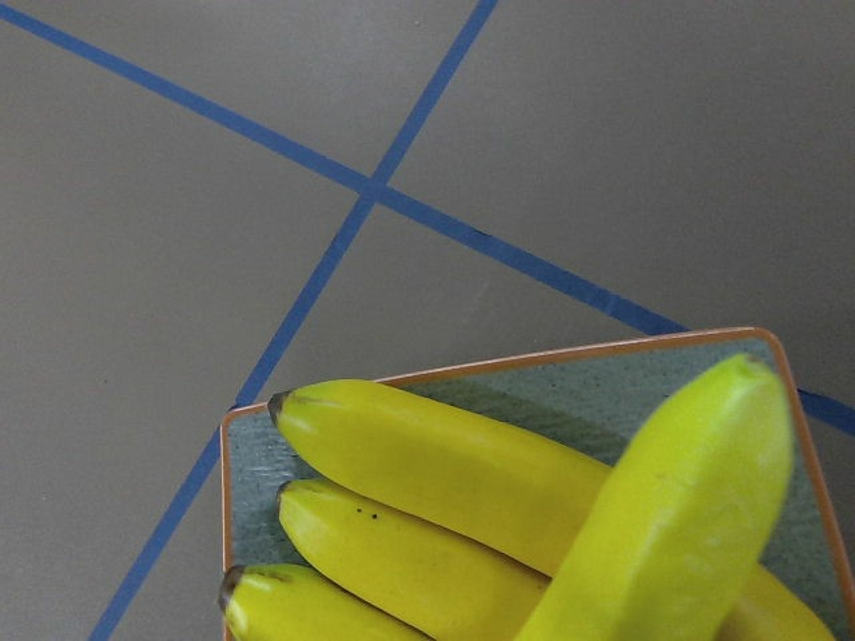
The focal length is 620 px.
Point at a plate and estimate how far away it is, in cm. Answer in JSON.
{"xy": [585, 397], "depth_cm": 22.4}
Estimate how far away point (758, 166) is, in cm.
28.3
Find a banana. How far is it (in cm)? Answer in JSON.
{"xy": [441, 581], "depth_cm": 19.4}
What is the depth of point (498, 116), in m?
0.323
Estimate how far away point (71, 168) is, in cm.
39.6
